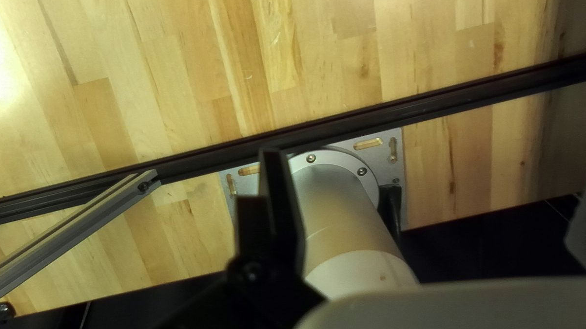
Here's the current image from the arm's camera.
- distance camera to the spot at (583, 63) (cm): 52.7
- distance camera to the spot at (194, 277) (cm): 58.1
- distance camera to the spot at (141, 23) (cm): 44.1
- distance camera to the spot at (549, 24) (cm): 51.2
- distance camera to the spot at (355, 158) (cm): 52.5
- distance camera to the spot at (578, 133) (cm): 56.7
